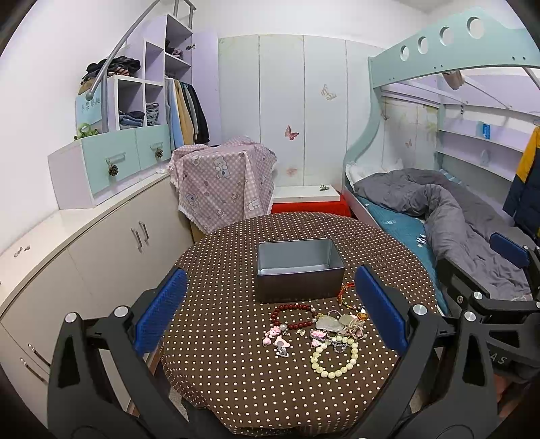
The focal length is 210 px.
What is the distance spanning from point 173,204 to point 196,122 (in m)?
0.689

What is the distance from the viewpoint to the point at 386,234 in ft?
1.640

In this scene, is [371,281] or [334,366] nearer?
[371,281]

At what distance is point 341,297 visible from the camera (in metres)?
0.321

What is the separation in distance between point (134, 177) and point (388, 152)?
2.052 metres

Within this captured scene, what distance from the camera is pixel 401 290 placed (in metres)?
0.317

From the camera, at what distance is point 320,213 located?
2.063 feet

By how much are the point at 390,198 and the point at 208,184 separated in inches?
47.00

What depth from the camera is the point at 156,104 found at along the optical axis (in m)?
1.075

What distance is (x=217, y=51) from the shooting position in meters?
1.361

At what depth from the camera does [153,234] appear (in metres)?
0.907

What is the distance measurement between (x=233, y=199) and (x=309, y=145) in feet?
3.122

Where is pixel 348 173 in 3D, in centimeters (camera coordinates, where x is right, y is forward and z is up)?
(68.0, 172.7, 31.4)

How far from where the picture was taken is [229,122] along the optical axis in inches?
66.50

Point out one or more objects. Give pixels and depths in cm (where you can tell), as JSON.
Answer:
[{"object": "empty grey metal tin", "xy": [298, 269]}, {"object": "pale green bead bracelet", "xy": [336, 360]}, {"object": "grey duvet", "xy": [455, 216]}, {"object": "brown polka-dot cloth", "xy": [236, 371], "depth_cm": 20.9}, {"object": "cloth-covered box", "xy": [222, 182], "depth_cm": 116.5}, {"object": "dark red bead bracelet", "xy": [291, 315]}]

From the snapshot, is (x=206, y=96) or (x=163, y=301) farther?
(x=206, y=96)

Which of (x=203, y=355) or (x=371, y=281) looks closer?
(x=371, y=281)

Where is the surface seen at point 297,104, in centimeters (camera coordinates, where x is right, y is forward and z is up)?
(22.6, 162.3, 90.2)
